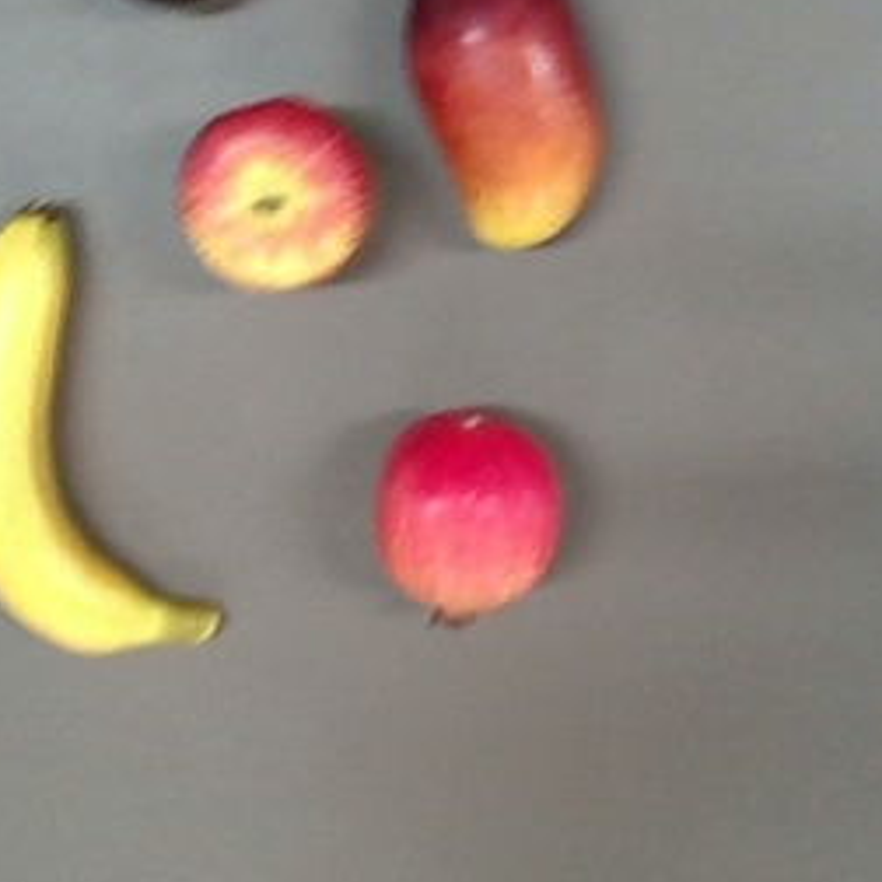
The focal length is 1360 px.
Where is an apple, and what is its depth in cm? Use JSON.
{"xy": [278, 180], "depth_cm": 49.8}
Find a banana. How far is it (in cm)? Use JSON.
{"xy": [36, 558], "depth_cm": 55.4}
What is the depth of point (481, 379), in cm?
57.7
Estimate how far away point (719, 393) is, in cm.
58.0
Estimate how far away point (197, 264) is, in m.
0.56
